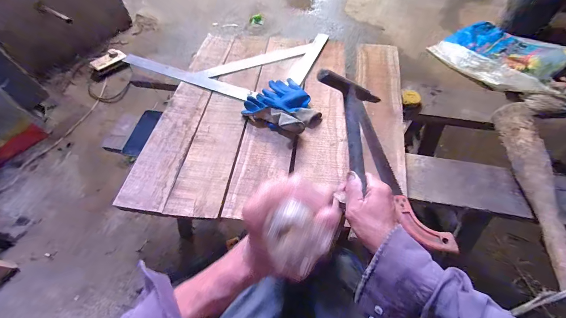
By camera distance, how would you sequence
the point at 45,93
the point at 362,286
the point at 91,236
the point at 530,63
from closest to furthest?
the point at 362,286
the point at 91,236
the point at 45,93
the point at 530,63

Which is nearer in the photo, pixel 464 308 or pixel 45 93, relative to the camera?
pixel 464 308

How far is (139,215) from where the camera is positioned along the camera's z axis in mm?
1038

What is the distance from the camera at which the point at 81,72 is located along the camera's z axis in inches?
55.03

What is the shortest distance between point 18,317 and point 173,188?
0.89 metres

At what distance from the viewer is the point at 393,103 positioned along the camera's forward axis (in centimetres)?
71.3

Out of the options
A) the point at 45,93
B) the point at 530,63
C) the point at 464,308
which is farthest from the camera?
the point at 530,63

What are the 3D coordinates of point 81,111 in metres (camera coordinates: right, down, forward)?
(-1.088, -0.257, 1.342)

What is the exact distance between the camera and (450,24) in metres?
1.77

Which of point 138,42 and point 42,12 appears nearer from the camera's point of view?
point 42,12

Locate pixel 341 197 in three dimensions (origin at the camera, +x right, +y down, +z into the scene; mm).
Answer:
(89, 59, 377)

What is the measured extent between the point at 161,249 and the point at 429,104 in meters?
1.10

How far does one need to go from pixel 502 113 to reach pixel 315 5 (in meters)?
1.85

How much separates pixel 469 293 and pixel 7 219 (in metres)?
1.61

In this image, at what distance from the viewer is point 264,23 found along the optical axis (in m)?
1.98

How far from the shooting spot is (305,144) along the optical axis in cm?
64.1

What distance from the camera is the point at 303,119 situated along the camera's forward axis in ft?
2.15

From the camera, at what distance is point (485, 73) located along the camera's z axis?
1467 mm

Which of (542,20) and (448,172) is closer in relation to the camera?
(448,172)

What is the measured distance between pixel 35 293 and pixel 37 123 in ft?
2.63

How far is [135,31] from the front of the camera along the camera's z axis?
168.8cm

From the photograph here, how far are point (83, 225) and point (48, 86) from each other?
0.80 meters

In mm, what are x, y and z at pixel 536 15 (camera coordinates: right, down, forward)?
(1646, -932, 1615)
